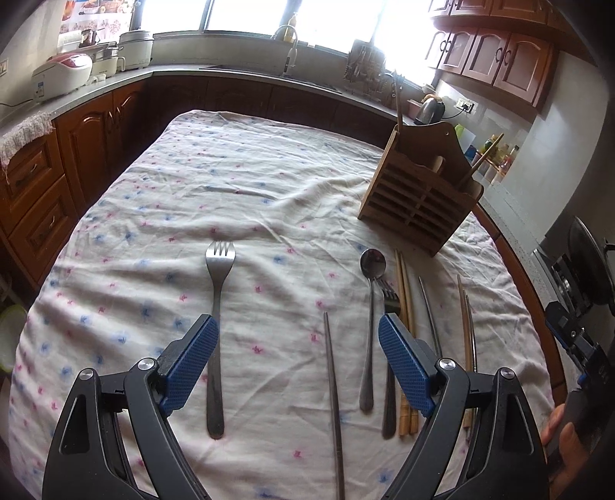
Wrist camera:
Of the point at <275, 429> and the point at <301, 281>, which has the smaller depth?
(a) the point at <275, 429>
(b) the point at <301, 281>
(a) the point at <275, 429>
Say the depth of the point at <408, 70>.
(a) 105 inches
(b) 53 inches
(b) 53 inches
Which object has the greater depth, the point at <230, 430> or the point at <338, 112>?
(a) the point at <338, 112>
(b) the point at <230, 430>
(a) the point at <338, 112>
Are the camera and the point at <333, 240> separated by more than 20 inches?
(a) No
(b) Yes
(a) No
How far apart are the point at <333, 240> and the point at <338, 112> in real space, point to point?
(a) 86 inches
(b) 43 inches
(b) 43 inches
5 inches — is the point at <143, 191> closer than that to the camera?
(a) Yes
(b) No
(b) No
